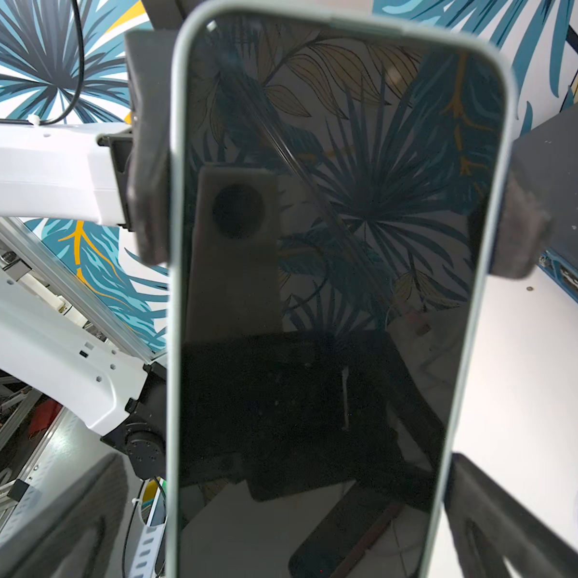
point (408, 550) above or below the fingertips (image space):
Below.
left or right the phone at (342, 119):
Right.
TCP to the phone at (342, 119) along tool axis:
0.3 in.
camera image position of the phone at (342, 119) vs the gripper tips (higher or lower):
Higher.
